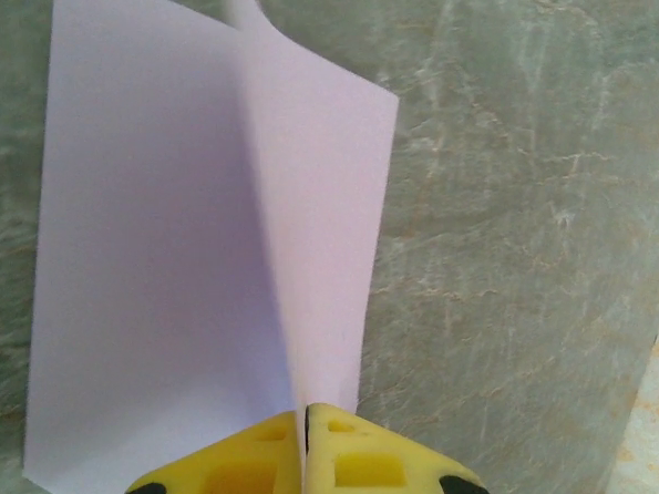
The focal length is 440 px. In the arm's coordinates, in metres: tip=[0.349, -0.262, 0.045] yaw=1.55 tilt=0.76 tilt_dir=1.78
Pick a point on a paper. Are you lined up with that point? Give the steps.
Paper: pixel (195, 257)
Spot straight below the gripper: (239, 375)
Gap right in the image ~ -0.009 m
Gap up in the image ~ 0.034 m
Image right, in the arm's axes = (cos(yaw), sin(yaw)) = (cos(1.55), sin(1.55)) = (0.021, 1.000)
Image up, in the arm's axes = (-sin(yaw), cos(yaw)) = (-1.000, 0.021)
Move = gap right * image right + gap up * image up = -0.009 * (0.021, 1.000) + 0.034 * (-1.000, 0.021) = (-0.034, -0.008) m
Goal = tip + move = (0.349, -0.262) + (-0.034, -0.008) = (0.315, -0.270) m
Distance to move = sqrt((-0.034)**2 + (-0.008)**2) = 0.035 m
Lined up (within 0.02 m)? 0.035 >= 0.02, so no
